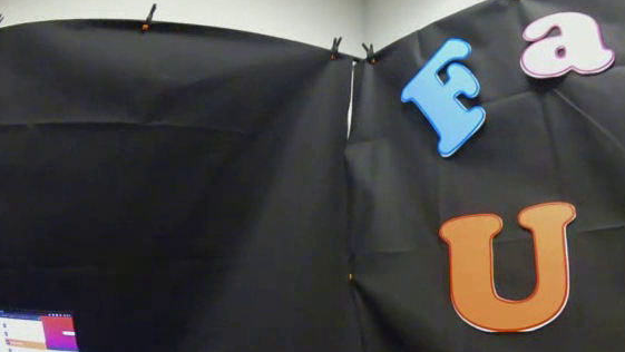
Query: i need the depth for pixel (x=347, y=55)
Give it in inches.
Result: It's about 45.8 inches away.
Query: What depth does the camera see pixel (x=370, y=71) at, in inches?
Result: Its depth is about 43.5 inches.
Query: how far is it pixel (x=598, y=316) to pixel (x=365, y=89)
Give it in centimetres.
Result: 95.3 centimetres or so.
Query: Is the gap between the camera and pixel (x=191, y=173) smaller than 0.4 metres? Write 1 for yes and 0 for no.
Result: 0
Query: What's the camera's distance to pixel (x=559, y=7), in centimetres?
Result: It's about 61.5 centimetres away.
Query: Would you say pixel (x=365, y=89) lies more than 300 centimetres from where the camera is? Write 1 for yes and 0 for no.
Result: 0
